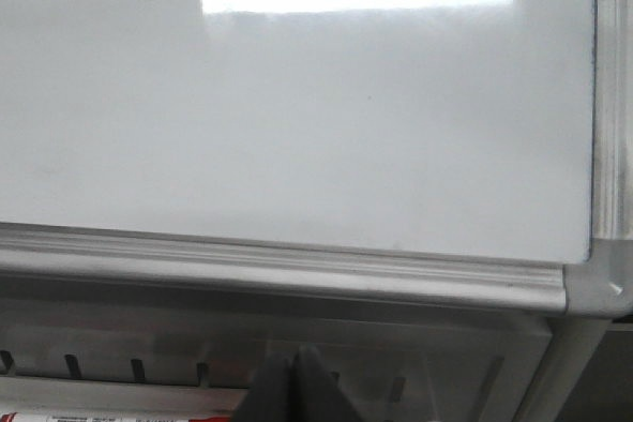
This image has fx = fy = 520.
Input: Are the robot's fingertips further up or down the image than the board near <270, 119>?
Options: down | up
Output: down
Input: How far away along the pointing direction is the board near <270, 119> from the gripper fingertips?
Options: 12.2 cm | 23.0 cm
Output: 12.2 cm
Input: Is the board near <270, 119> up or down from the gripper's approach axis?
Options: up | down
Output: up
